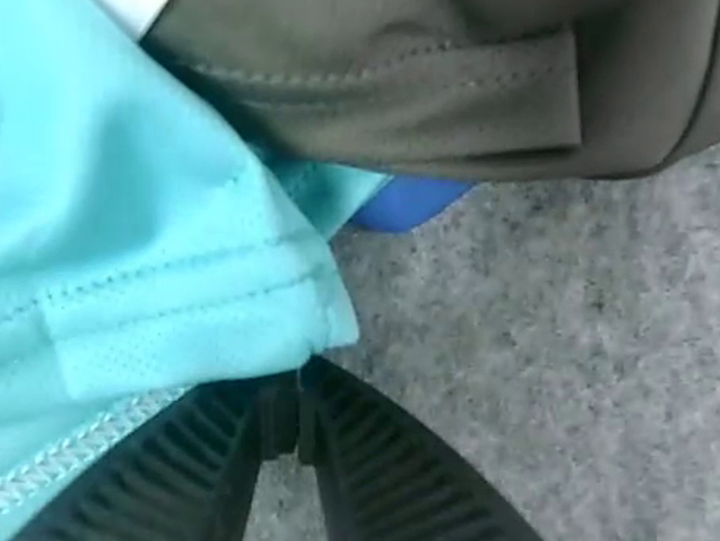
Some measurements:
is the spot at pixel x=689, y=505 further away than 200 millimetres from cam no
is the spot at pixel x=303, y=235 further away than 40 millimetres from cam yes
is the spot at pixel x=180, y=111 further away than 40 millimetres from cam yes
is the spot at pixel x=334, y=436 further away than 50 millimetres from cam yes
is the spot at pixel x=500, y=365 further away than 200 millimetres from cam no
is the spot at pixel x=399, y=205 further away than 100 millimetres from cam yes
